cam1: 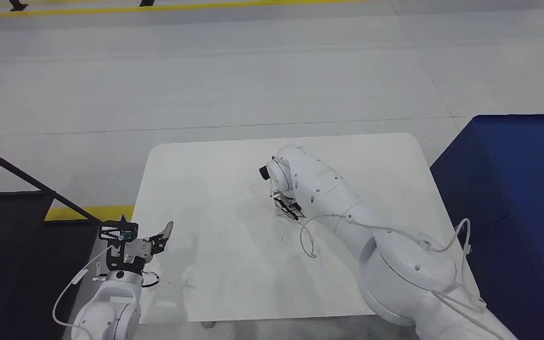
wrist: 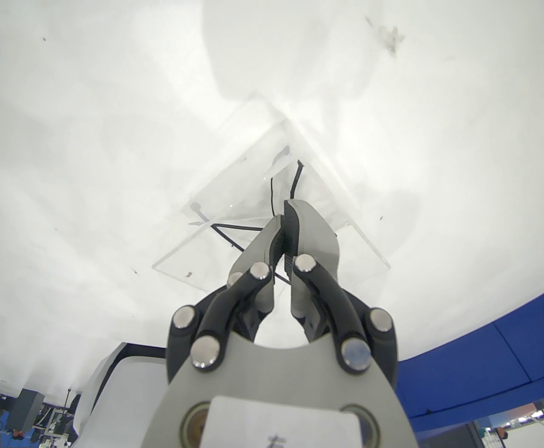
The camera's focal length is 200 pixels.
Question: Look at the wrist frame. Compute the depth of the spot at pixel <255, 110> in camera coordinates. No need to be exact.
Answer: 9 centimeters.

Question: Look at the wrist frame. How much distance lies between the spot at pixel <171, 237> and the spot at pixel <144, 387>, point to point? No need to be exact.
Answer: 46 centimeters.

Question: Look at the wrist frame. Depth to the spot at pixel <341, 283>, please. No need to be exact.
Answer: 19 centimeters.

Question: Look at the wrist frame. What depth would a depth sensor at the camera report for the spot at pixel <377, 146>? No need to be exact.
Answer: 11 centimeters.

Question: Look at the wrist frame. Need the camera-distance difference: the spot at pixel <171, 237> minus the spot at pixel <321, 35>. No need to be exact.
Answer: 7 centimeters.

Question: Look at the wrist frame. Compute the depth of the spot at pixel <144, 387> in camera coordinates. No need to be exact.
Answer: 39 centimeters.

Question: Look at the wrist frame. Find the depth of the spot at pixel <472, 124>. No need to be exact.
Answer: 10 centimeters.

